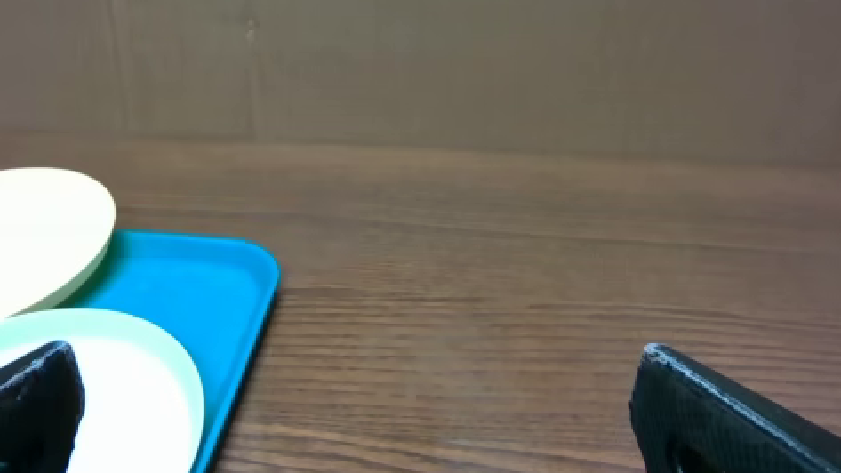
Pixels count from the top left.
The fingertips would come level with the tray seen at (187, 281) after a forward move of 0.26 metres.
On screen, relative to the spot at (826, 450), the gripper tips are higher.
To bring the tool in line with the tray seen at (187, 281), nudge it left.
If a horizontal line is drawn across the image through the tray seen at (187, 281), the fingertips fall below it.
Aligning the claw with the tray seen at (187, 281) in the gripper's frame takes 0.12 metres left and 0.17 metres down.
